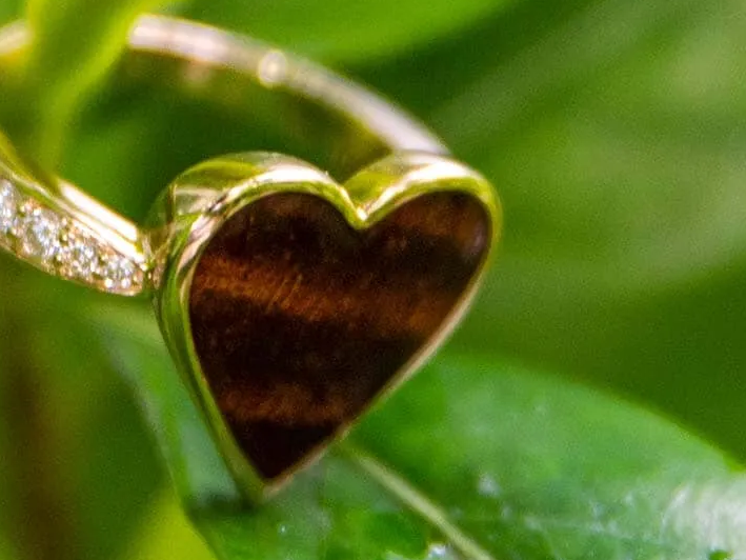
Which one's nearer, the ring shank at (201, 74) or the heart-shaped wood inlay?
Looking at the ring shank at (201, 74) and the heart-shaped wood inlay, what sits nearer the lens is the heart-shaped wood inlay.
i need the depth for the ring
I need it in inches.
From where the picture was taken, the ring is about 2.6 inches away.
